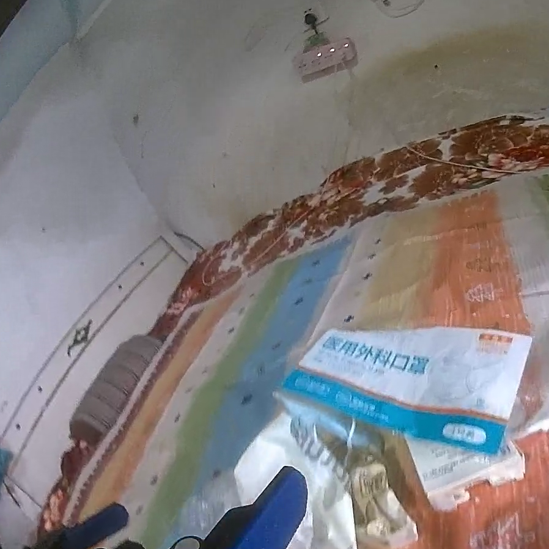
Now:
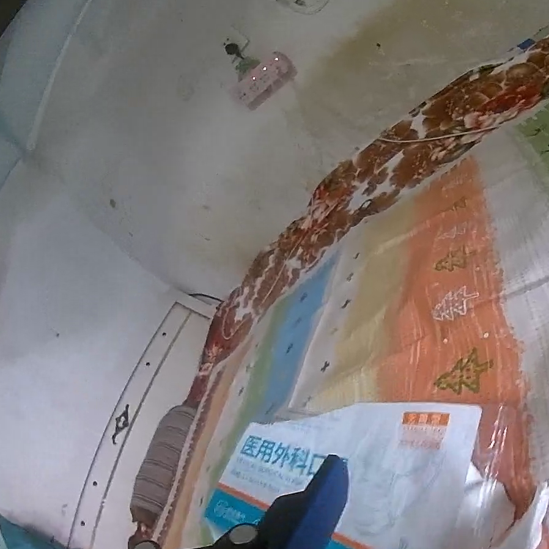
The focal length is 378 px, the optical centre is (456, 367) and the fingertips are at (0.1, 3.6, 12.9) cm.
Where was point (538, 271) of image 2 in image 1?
[548, 285]
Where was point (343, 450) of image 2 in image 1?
[426, 354]
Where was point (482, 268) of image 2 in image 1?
[504, 275]
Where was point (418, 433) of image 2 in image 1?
[490, 345]
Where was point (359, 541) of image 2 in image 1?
[438, 406]
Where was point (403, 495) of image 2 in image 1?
[479, 377]
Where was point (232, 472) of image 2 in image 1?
[313, 359]
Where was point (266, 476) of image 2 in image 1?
[350, 365]
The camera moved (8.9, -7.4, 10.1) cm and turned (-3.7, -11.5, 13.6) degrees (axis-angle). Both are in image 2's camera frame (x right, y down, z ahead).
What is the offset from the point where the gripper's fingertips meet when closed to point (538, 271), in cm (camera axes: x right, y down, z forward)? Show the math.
In image 1: (548, 285)
Lens distortion: small
Without the rotation = (548, 285) rotated by (3.7, 11.5, -13.6) degrees = (608, 222)
Disparity in x = 608 - 538 = 70 px
Pixels from centre = 608 - 456 = 152 px
Depth = (focal length * move right - pixels from centre * move ahead) / disparity = (378 * 8.9 - 152 * 10.1) / 70 = (3364.2 - 1535.2) / 70 = 1829 / 70 = 26.1 cm
Right of the camera ~ 5.9 cm
Down from the camera ~ -6.9 cm
Offset = (right, down, depth) - fingertips = (5.9, -6.9, 26.1) - (0.1, 3.6, 12.9) = (5.8, -10.5, 13.2) cm
Between the fingers? no
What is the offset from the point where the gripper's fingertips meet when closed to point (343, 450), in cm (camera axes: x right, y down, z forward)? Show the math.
In image 1: (426, 354)
Lens distortion: small
Without the rotation = (426, 354) rotated by (3.7, 11.5, -13.6) degrees = (496, 328)
Disparity in x = 496 - 343 = 153 px
Pixels from centre = 496 - 456 = 40 px
Depth = (focal length * move right - pixels from centre * move ahead) / disparity = (378 * 8.9 - 40 * 10.1) / 153 = (3364.2 - 404) / 153 = 2960.2 / 153 = 19.3 cm
Right of the camera ~ -6.1 cm
Down from the camera ~ 4.5 cm
Offset = (right, down, depth) - fingertips = (-6.1, 4.5, 19.3) - (0.1, 3.6, 12.9) = (-6.2, 0.9, 6.4) cm
Between the fingers? no
